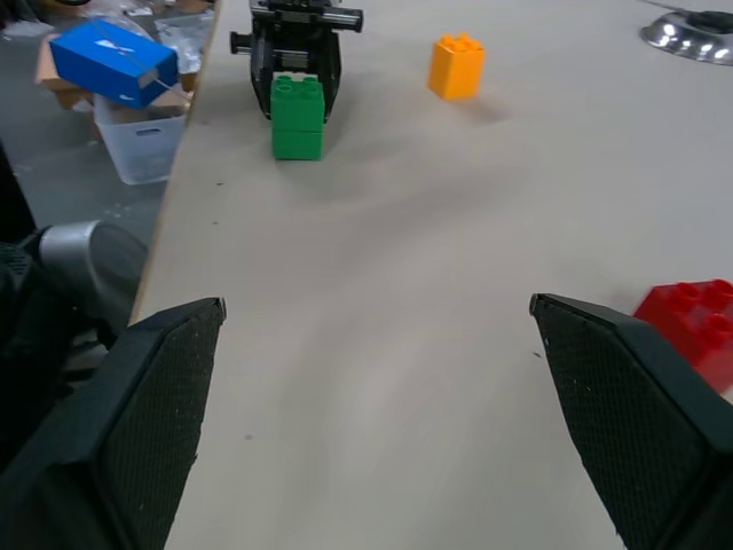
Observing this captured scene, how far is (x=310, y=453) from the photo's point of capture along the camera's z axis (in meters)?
0.160

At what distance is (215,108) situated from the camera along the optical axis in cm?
33.9

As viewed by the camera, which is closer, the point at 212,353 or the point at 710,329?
the point at 212,353

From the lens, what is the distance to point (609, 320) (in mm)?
77

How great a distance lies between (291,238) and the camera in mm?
246

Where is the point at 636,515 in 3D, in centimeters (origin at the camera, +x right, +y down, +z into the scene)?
(4.2, 3.6, 6.7)

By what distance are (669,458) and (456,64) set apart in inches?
13.79

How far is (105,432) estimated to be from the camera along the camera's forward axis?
5.5 centimetres

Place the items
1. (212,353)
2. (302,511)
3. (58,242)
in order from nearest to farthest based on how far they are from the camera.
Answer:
(212,353) < (302,511) < (58,242)

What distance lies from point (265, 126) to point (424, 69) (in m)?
0.185

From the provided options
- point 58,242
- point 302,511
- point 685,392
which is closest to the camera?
point 685,392

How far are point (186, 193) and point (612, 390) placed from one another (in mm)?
249

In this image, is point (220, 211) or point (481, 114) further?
point (481, 114)

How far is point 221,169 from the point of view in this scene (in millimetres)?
285

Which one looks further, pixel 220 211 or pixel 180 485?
pixel 220 211

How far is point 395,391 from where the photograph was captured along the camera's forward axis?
0.178 meters

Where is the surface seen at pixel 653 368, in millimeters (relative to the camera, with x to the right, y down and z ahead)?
(44, 14, 66)

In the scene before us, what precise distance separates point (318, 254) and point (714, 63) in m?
0.518

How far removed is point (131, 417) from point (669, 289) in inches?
7.56

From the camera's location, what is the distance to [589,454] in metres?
0.079

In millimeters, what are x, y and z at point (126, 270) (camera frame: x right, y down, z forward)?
(-207, -3, 400)

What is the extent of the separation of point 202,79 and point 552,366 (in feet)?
1.233

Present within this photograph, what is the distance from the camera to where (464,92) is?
0.377 metres
